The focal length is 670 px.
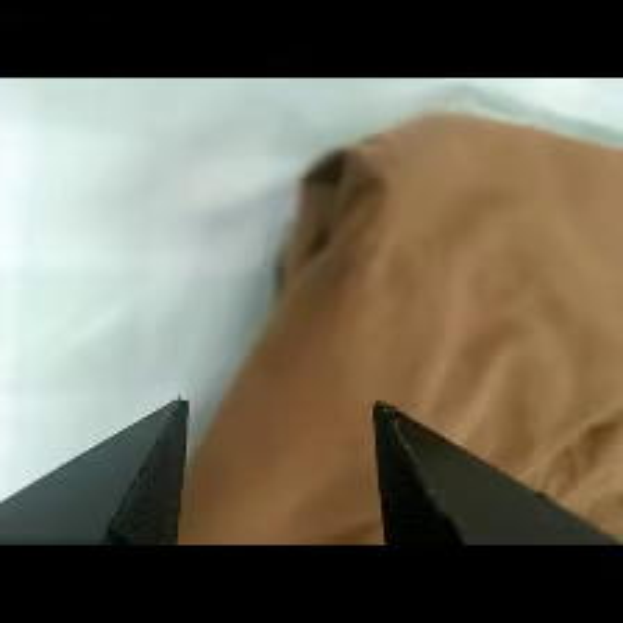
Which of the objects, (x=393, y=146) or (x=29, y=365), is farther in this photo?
(x=393, y=146)

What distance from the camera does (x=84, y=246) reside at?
0.21m

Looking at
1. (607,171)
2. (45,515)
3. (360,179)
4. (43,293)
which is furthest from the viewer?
(607,171)

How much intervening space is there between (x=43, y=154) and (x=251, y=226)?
7.4 centimetres

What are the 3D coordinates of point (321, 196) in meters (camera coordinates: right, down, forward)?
(0.012, -0.048, 0.253)

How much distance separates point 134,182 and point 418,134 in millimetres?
122

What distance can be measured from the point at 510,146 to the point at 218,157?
146 millimetres

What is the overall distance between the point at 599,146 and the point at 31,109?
10.48 inches

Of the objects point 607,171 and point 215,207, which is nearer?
point 215,207

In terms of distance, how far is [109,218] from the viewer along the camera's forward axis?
0.21 m

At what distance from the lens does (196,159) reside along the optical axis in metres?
0.22

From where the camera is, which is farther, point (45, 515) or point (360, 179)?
point (360, 179)

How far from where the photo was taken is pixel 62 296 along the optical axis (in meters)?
0.21

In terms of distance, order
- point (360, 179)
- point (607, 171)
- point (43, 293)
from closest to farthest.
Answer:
point (43, 293) → point (360, 179) → point (607, 171)

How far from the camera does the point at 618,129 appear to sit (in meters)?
0.33

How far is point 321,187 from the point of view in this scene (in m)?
0.25

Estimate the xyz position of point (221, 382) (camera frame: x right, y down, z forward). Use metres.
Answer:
(-0.026, 0.022, 0.248)

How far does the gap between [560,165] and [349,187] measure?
0.12 meters

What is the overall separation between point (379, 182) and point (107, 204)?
109mm

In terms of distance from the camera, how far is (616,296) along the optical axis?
36.4cm

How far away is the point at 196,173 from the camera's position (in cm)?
22.3

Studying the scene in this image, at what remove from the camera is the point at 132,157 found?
0.688 feet

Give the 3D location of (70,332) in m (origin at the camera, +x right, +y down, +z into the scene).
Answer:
(-0.070, 0.003, 0.214)
